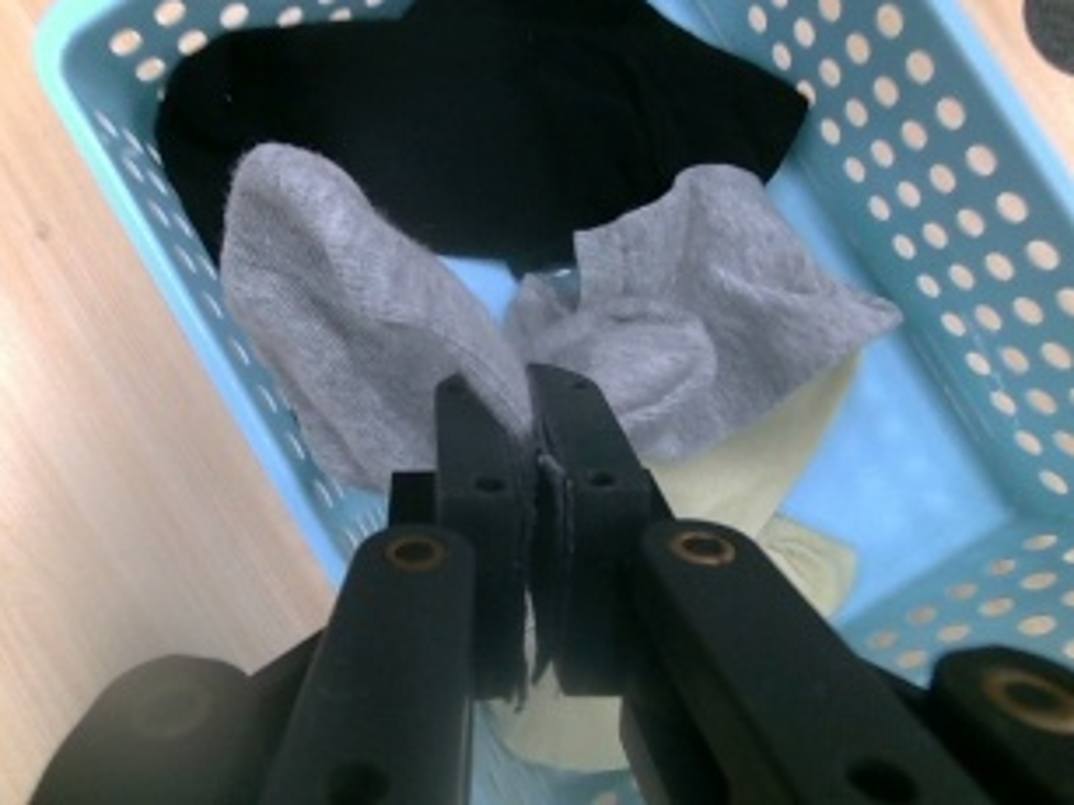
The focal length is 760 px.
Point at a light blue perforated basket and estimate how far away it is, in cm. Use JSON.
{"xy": [1033, 246], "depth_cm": 20.1}
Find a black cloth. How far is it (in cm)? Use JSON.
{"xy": [491, 106], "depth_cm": 26.0}
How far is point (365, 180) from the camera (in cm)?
26.8
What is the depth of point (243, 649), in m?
0.28
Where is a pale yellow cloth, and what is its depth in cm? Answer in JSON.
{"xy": [753, 474], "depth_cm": 26.1}
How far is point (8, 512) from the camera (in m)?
0.28
